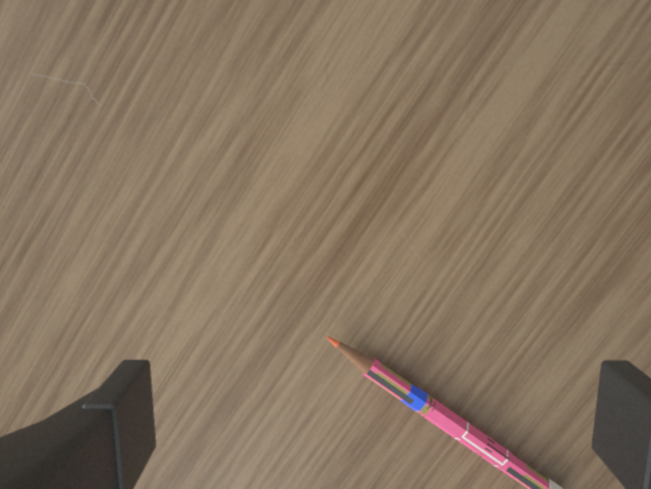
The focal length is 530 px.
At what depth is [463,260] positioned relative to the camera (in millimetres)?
178

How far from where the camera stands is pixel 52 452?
0.075 m

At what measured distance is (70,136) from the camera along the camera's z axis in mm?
171

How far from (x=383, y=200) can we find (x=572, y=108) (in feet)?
0.214

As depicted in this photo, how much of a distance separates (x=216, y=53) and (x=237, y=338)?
0.307 feet

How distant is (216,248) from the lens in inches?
7.00

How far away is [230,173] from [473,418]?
12.0 cm

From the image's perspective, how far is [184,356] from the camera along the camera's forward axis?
186 mm

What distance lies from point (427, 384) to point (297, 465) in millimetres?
56

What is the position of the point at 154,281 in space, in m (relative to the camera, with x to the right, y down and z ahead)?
(-0.058, 0.013, 0.180)

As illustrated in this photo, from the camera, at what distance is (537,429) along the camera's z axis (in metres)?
0.190

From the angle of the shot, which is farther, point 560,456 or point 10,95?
point 560,456

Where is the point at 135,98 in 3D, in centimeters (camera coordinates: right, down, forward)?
(-6.0, -4.6, 16.8)

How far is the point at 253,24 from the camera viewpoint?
163 mm

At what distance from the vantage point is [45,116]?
170 mm

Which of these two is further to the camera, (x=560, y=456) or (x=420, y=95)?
(x=560, y=456)
